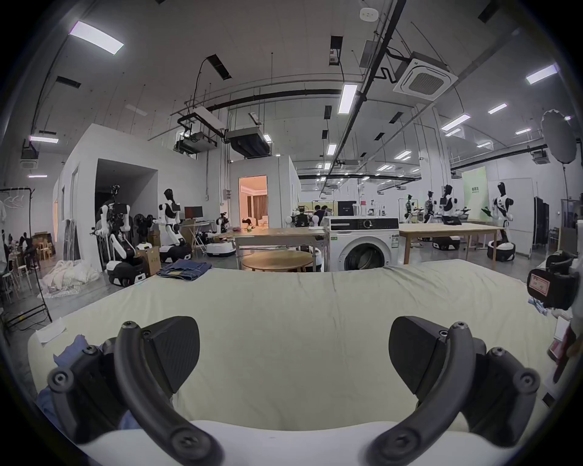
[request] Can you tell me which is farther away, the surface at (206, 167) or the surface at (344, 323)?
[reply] the surface at (206, 167)
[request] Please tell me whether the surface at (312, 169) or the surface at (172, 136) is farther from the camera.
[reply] the surface at (312, 169)
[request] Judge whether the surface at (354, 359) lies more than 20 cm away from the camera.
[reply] yes
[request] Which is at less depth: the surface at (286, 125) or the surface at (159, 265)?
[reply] the surface at (159, 265)
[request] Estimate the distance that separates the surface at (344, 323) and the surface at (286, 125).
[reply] roughly 850 cm
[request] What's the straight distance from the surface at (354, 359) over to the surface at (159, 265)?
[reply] roughly 329 cm
